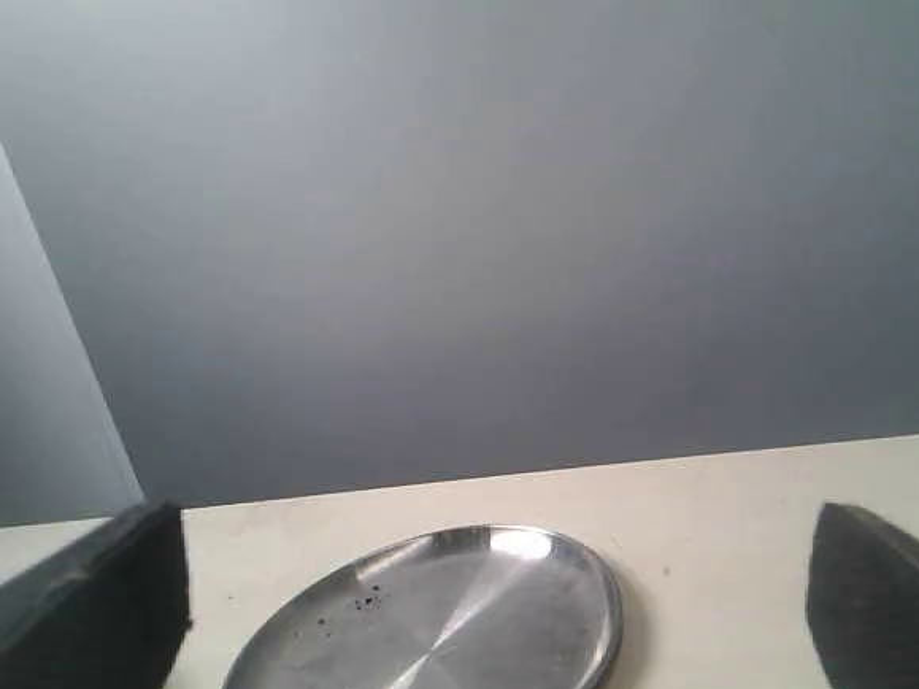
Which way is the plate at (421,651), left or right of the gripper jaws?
Left

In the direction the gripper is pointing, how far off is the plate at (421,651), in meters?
0.29 meters

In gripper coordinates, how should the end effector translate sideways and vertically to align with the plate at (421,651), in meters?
0.05 meters left and 0.28 meters down

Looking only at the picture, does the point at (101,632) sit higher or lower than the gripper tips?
Lower

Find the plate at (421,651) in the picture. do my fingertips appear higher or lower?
Higher

